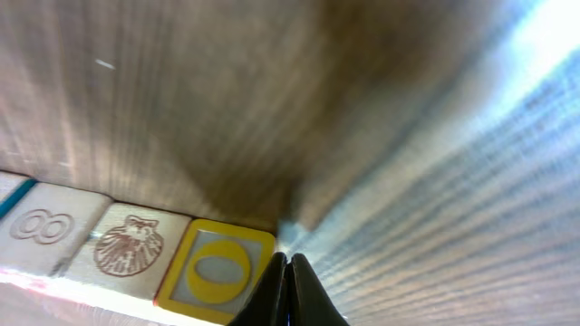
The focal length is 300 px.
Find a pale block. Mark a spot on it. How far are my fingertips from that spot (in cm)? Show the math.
Where the fingertips would meet: at (286, 269), depth ≈ 9.5 cm
Pale block: at (120, 265), depth ≈ 9.1 cm
Forward = object depth - fingertip depth = 9.1 - 9.5 = -0.4 cm
Right of the fingertips ≈ -5.2 cm
Down from the fingertips ≈ -0.2 cm
Total distance = sqrt(forward^2 + right^2 + down^2) = sqrt((-0.4)^2 + (-5.2)^2 + (-0.2)^2) = 5.2 cm
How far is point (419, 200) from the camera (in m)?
0.071
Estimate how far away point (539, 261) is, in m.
0.080
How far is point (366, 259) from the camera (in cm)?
10.0
